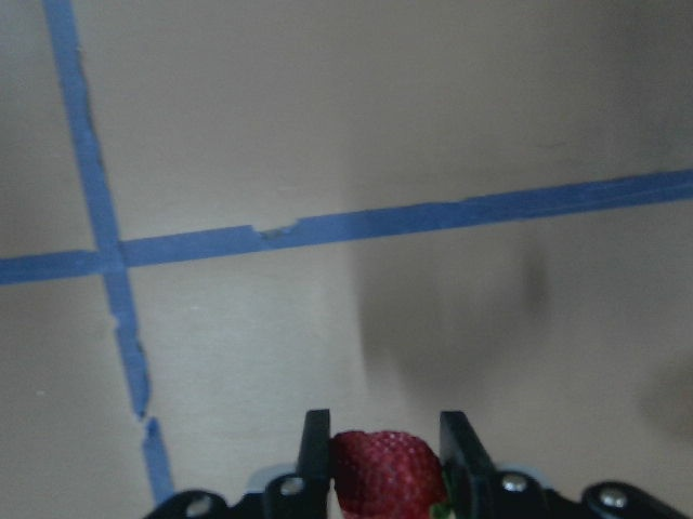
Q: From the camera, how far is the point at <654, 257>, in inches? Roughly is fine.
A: 7 inches
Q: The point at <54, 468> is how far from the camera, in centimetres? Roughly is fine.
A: 20 centimetres
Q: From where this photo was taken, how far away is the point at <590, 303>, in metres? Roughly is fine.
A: 0.18 metres
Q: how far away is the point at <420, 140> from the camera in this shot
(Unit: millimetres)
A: 171 millimetres
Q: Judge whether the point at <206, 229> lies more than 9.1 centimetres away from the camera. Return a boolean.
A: true
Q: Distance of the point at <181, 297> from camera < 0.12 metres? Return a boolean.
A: false
